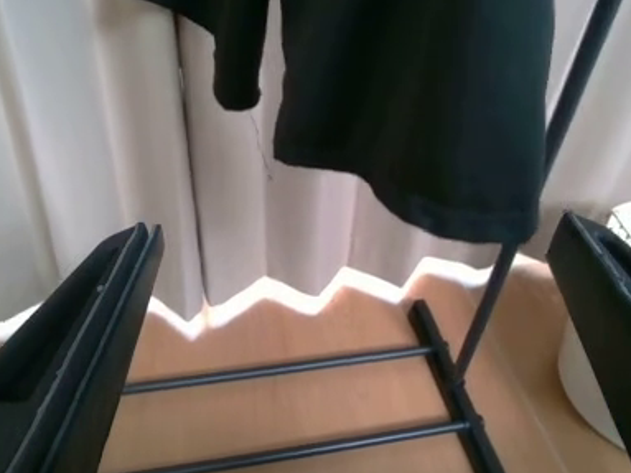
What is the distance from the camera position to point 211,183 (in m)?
0.96

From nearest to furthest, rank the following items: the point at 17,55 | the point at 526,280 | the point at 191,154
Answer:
the point at 17,55, the point at 191,154, the point at 526,280

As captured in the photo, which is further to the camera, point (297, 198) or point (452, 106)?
point (297, 198)

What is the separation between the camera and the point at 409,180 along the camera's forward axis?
0.32 m

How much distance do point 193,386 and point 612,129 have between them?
94.6 centimetres

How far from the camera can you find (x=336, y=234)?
44.16 inches

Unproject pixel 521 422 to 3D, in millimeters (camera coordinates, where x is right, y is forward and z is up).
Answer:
(382, 976, -345)

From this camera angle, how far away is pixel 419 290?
123.5 cm

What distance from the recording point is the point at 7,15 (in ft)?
2.41

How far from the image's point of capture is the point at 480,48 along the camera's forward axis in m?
0.27

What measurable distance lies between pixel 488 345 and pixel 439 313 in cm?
12.6

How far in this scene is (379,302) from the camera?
1204 mm

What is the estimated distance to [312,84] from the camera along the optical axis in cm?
42.3

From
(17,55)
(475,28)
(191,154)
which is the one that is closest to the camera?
(475,28)

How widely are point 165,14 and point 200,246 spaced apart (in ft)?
1.41

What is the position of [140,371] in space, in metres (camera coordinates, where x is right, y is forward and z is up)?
(-0.331, 1.013, -0.258)

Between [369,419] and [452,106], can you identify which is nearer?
[452,106]

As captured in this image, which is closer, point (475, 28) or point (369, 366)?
point (475, 28)

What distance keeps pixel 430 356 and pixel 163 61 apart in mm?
730

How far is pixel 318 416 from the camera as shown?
3.148ft

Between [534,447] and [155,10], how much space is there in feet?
3.09

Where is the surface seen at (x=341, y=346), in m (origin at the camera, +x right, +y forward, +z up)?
(0.055, 1.093, -0.227)

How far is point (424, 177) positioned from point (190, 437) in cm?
76.7
